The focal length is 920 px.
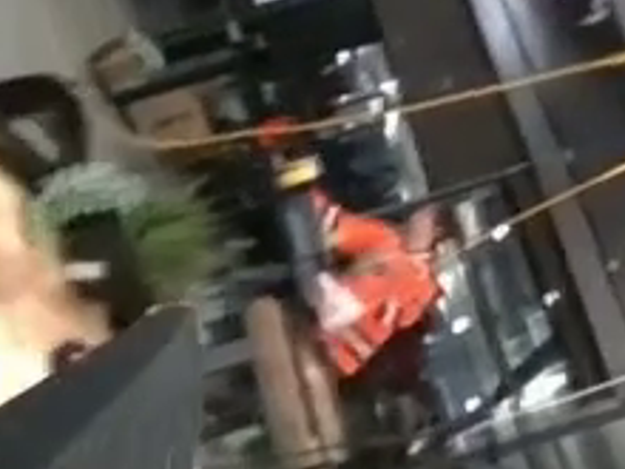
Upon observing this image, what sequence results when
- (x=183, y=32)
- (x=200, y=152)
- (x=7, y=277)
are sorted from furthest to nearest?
(x=183, y=32)
(x=200, y=152)
(x=7, y=277)

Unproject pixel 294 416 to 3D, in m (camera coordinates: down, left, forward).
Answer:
(0.391, 0.038, 2.023)

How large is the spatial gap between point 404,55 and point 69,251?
404.0 centimetres

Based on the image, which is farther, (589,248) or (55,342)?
(589,248)

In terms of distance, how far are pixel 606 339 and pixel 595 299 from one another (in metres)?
0.194

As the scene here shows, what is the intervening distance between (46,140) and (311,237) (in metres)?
3.116

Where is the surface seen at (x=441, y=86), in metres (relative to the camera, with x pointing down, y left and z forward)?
(-0.743, -0.649, 4.566)

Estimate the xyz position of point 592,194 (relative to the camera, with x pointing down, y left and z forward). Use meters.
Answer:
(-0.201, -1.393, 4.527)

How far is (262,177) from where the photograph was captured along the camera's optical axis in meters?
3.921

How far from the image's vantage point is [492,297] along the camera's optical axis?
4.383 m

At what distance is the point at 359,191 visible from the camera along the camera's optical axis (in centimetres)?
425.8

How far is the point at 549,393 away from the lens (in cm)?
430.4

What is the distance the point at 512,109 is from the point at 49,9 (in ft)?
7.387

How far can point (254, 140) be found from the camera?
397.8 cm

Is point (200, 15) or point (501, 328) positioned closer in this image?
point (501, 328)

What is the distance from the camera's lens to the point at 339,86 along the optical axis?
4277 mm

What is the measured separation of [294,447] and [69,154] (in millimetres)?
1401

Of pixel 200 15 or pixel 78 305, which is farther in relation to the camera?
pixel 200 15

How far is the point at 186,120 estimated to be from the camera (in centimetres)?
453.5

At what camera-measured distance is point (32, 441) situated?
0.238 feet

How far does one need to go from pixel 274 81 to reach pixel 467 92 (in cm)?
108.4

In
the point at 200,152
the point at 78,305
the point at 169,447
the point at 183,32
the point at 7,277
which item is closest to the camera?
the point at 169,447

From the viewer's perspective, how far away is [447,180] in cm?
447.9
